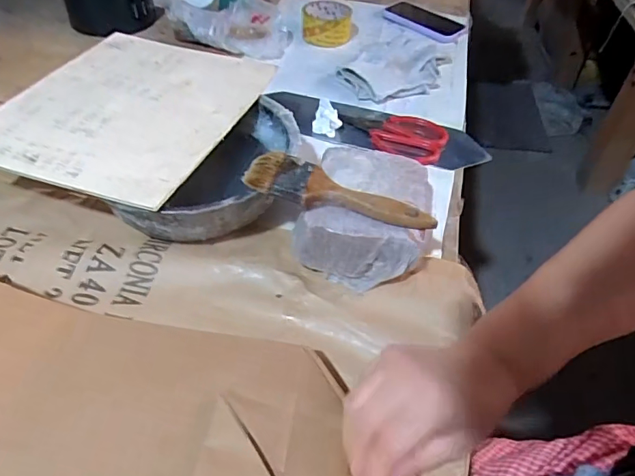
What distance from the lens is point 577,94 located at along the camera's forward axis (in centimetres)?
200.5

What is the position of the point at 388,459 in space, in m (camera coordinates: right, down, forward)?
(0.043, 0.133, 0.286)

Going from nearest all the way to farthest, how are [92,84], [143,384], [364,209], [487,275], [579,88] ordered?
1. [143,384]
2. [364,209]
3. [92,84]
4. [487,275]
5. [579,88]

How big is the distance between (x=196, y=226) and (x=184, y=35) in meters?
0.540

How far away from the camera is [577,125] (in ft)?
6.225

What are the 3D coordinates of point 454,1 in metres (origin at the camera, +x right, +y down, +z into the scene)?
(0.292, -0.506, 1.018)

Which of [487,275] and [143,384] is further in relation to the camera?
[487,275]

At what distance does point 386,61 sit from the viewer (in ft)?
2.431

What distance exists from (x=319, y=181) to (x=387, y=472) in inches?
9.83

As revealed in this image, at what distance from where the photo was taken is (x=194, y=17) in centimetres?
82.9

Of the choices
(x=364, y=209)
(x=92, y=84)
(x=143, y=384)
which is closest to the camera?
(x=143, y=384)

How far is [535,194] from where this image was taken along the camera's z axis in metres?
1.599

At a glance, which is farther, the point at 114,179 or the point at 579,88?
the point at 579,88

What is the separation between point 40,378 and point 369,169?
1.129 feet

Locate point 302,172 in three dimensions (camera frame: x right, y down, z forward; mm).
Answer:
(-14, -61, 442)

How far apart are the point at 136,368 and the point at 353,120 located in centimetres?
44.5

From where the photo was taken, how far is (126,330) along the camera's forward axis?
377 mm

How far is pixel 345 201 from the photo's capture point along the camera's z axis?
43.8cm

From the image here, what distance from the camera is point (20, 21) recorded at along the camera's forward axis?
88.4 centimetres

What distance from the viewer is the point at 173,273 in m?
0.463

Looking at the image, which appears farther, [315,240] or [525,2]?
[525,2]

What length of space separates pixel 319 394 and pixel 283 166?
0.207m

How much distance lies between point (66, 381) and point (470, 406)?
0.902 feet
